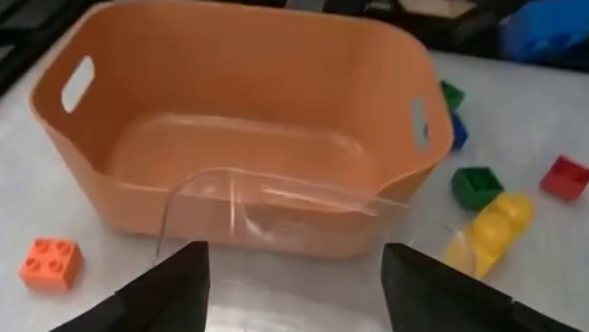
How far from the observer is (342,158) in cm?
43.5

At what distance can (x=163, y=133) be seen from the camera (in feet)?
1.39

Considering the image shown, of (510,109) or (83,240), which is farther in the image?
(510,109)

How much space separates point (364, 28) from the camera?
1.299 ft

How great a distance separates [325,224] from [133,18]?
0.25m

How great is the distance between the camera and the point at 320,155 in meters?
0.43

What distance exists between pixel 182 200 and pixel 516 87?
1.504 ft

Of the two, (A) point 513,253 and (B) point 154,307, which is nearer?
(B) point 154,307

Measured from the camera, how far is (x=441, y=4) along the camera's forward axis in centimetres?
65.5

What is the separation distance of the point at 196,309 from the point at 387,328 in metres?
0.26

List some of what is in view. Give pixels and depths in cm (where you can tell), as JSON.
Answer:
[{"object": "orange bin", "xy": [241, 134], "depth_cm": 43.8}, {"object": "clear tray", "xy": [255, 193]}, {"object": "small orange brick", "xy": [51, 263], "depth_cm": 28.7}]

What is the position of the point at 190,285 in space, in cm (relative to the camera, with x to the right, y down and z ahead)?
(-2.0, 2.3, 8.2)

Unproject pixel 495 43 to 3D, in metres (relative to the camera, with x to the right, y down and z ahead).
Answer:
(0.258, -0.157, 0.600)

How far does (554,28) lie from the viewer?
0.23 metres

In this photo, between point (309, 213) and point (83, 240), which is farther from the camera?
point (83, 240)

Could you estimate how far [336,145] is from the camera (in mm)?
449

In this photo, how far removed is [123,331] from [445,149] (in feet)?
0.80

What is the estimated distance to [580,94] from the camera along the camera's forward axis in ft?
1.87
